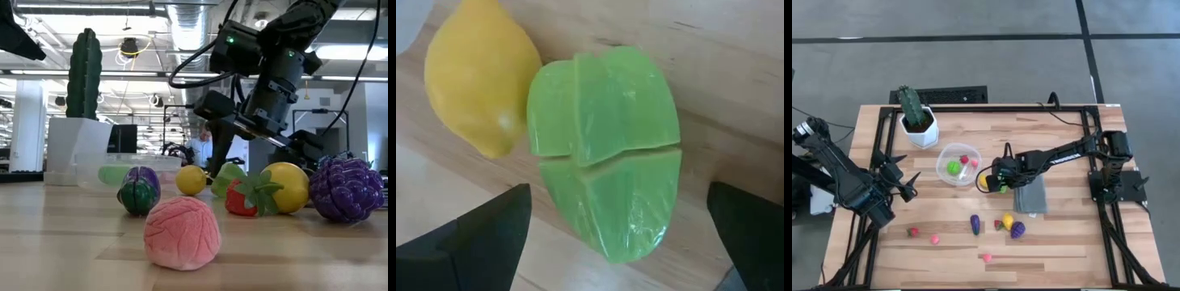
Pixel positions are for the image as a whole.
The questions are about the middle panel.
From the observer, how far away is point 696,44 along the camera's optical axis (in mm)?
98

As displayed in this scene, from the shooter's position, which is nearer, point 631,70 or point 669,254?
point 631,70

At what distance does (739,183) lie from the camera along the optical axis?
104 millimetres

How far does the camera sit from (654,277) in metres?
0.130

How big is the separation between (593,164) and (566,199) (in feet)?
0.056

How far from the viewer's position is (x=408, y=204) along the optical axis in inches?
7.56

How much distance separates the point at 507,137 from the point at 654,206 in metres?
0.058

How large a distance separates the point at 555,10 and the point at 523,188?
0.074 m

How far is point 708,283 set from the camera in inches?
4.69

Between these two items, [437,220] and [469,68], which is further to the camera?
[437,220]

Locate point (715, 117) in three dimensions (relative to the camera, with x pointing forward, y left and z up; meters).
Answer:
(0.102, -0.046, 0.010)

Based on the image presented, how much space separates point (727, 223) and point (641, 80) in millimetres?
56

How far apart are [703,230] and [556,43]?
10.1cm

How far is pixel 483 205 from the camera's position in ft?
0.278

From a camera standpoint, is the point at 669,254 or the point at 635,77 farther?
the point at 669,254

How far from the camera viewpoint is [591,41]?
0.371 ft

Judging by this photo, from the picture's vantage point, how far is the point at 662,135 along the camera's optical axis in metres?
0.084

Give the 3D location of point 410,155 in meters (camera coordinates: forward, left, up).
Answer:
(0.178, 0.114, -0.007)

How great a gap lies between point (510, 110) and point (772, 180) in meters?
0.098

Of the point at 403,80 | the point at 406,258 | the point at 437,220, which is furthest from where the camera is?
the point at 437,220

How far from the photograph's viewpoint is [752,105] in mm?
96

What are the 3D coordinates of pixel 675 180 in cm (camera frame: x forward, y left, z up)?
(8.6, -2.7, -1.1)

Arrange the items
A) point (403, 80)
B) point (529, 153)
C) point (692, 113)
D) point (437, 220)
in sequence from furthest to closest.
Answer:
point (437, 220), point (403, 80), point (529, 153), point (692, 113)
